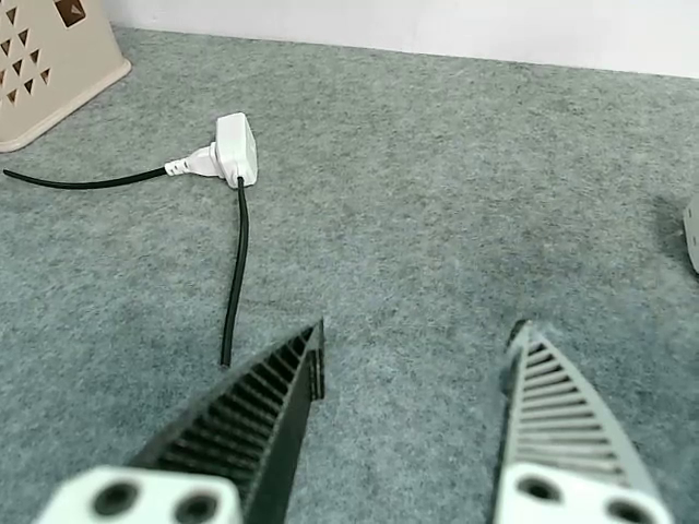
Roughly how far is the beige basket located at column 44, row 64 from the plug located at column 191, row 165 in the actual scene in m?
0.150
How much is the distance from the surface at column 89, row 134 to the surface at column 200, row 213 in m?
0.137
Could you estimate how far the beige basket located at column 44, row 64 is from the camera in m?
0.362
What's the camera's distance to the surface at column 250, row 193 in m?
0.322
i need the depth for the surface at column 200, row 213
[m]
0.312
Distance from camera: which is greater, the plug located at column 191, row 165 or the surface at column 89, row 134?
surface at column 89, row 134
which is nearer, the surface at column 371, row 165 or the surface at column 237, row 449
surface at column 237, row 449
